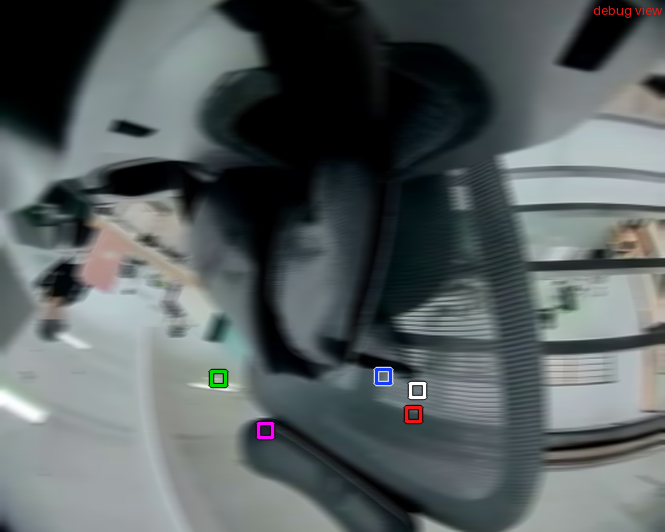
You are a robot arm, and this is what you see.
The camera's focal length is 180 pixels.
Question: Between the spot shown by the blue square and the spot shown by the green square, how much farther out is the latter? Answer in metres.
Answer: I'd say 4.134 m.

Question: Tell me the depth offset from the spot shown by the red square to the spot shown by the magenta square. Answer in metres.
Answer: It's 0.118 m deeper.

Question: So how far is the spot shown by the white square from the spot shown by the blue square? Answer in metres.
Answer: That's roughly 0.044 m.

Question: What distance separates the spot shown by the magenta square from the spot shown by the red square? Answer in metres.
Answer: About 0.291 m.

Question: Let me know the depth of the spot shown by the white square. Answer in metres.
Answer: Depth: 0.162 m.

